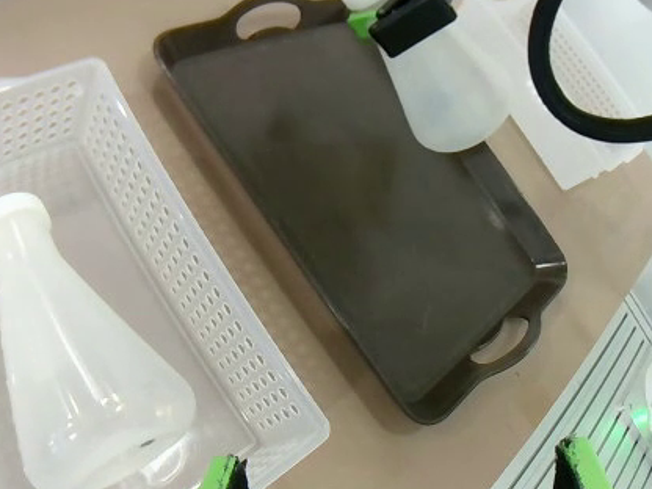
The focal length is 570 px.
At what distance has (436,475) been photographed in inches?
16.45

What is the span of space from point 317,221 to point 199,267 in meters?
0.152

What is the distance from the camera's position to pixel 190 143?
17.57 inches

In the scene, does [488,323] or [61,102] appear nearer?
[61,102]

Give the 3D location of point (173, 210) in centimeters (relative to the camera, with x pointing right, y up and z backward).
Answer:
(-9.2, 2.1, -33.3)

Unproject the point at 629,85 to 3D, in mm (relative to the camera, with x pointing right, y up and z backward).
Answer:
(790, 442, -1323)

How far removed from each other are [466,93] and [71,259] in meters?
0.322

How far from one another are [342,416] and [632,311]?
2.294 feet

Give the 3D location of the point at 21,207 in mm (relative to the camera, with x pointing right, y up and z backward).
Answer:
(-180, 25, -303)

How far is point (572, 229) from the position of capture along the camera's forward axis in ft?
2.118

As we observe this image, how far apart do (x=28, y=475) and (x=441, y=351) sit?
0.335 m

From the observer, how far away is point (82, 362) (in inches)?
10.42

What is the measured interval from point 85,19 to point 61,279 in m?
0.273

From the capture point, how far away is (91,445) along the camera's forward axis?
0.804 ft

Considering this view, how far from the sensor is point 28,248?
296mm

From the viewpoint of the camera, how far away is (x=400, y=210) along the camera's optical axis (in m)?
0.514

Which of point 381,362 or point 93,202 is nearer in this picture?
point 93,202

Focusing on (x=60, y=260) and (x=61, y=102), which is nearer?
(x=60, y=260)

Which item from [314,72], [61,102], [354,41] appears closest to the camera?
[61,102]

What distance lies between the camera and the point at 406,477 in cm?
40.5

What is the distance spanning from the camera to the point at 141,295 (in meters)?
0.376

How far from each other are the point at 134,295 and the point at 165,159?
115 millimetres

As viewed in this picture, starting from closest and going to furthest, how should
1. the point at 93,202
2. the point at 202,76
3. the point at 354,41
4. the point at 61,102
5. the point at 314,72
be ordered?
the point at 61,102 → the point at 93,202 → the point at 202,76 → the point at 314,72 → the point at 354,41
